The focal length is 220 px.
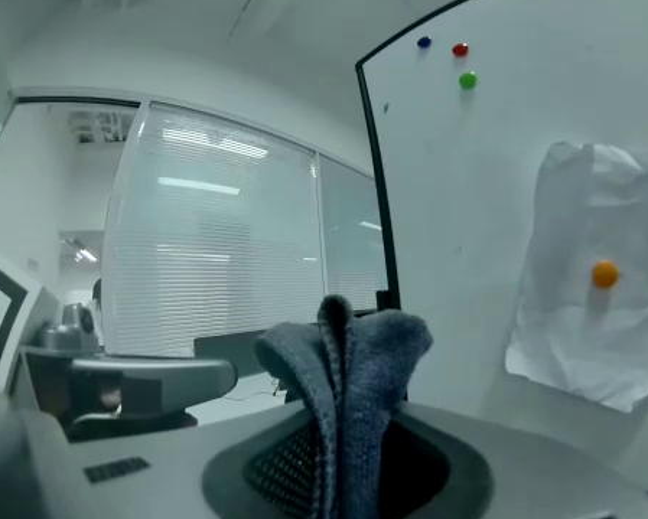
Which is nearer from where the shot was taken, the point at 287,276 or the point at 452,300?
the point at 452,300

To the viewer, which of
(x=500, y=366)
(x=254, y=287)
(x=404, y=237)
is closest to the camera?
(x=500, y=366)

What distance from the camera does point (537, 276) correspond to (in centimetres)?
18.3

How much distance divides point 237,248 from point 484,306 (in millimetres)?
1260

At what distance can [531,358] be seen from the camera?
0.554 ft

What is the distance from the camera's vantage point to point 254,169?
1443 mm

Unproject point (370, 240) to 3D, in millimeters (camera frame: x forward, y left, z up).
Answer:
(2015, -429, 188)

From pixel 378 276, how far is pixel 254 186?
1294 millimetres

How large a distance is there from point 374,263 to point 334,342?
195.7 cm

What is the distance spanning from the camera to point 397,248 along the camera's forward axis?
0.346 m

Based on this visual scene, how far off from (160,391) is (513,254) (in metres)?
0.355

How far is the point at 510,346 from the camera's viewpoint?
19.5 centimetres

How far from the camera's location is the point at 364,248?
1934mm

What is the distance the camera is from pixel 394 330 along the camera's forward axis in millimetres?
80

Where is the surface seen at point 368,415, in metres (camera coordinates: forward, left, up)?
(0.065, -0.015, -0.056)

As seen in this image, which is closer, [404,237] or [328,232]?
[404,237]

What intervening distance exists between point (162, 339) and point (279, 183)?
1201 millimetres

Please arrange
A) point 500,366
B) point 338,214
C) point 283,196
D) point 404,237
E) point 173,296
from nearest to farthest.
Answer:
point 500,366, point 404,237, point 173,296, point 283,196, point 338,214

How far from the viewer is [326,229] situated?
1.711 metres

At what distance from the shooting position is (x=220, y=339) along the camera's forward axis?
105.9 cm

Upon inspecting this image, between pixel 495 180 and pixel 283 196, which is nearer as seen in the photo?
pixel 495 180

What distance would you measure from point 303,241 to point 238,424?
1.505 meters

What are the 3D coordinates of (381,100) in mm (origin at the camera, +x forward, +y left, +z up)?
(404, -110, 337)
